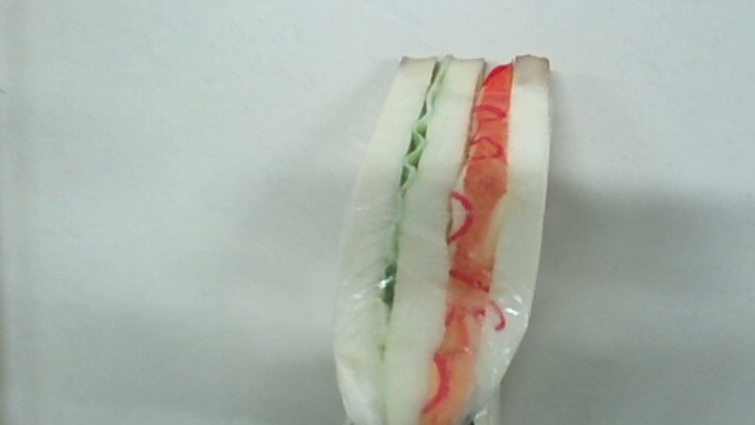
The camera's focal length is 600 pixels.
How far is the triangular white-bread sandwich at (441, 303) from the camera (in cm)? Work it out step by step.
Physical size ≈ 4.4 cm
Endpoints: (339, 291), (528, 314)
Apparent size = sqrt((528 - 339)^2 + (314 - 291)^2) = 190 px
Distance from the camera = focal length * physical size / apparent size = 600 * 4.4 / 190 = 13.9 cm
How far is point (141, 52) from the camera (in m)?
0.197
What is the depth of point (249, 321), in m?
0.218
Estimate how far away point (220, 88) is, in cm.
20.0
